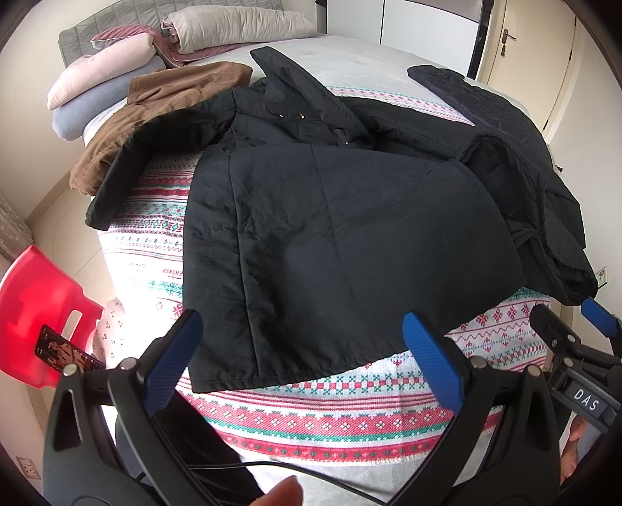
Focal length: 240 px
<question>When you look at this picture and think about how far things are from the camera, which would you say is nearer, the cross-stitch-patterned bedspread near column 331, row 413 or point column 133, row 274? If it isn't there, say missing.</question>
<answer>It looks like the cross-stitch-patterned bedspread near column 331, row 413 is nearer.</answer>
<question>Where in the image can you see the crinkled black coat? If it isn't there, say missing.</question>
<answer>column 331, row 218</answer>
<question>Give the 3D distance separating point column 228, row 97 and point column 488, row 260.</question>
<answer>About 542 millimetres, straight-line.</answer>
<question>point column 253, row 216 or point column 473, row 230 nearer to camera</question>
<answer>It looks like point column 473, row 230 is nearer.</answer>
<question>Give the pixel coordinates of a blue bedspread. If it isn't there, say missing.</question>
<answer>missing</answer>
